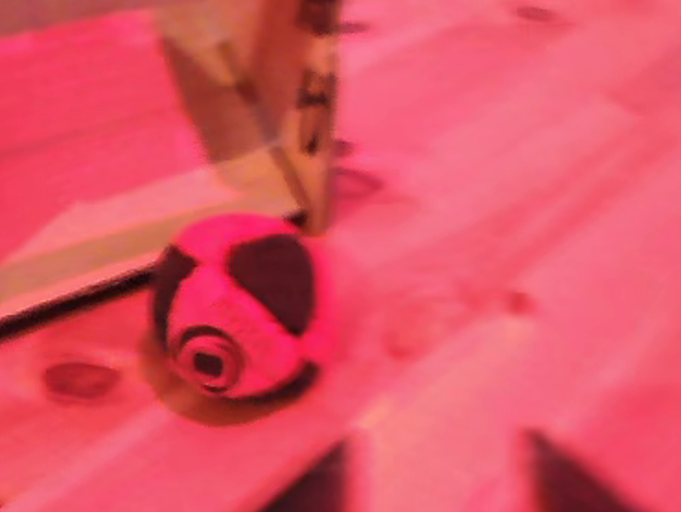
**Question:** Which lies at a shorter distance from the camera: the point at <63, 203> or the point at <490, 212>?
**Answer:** point at <63, 203>

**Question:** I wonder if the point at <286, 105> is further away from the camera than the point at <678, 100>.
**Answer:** no

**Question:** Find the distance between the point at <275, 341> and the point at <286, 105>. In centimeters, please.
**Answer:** 10.0

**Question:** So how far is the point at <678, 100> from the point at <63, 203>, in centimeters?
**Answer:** 29.7

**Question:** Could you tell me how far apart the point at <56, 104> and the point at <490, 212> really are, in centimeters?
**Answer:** 16.9

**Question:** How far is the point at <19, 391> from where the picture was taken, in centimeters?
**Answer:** 26.0

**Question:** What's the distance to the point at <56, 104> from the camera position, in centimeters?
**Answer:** 30.6

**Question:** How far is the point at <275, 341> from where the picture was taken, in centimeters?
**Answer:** 24.5

